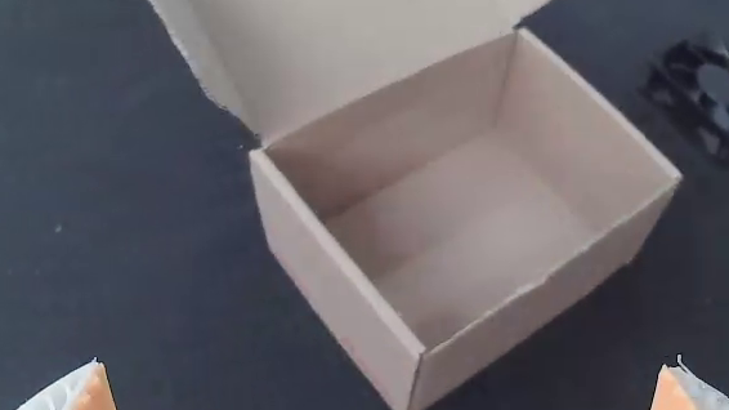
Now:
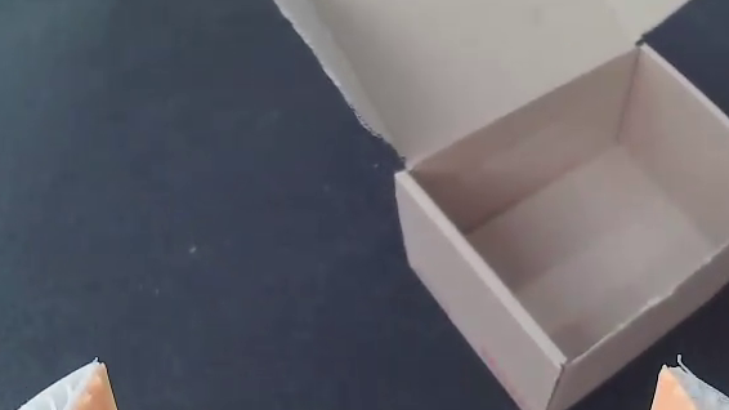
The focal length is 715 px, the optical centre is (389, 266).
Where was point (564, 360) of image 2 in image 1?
[423, 350]
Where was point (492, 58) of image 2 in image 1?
[360, 36]
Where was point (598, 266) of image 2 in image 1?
[467, 253]
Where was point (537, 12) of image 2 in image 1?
out of view
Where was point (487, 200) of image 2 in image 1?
[351, 183]
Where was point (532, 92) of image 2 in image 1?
[400, 71]
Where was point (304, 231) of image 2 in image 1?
[165, 214]
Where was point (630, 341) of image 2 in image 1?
[498, 330]
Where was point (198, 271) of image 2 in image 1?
[61, 255]
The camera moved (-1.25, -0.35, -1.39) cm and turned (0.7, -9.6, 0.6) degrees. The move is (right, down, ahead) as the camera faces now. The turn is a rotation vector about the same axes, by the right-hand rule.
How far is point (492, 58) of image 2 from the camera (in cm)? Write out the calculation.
In image 1: (360, 36)
Lens distortion: too large to triangulate
Depth ≈ 35.6 cm
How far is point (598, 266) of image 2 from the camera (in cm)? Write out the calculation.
In image 1: (467, 253)
Lens distortion: too large to triangulate
Depth ≈ 40.6 cm
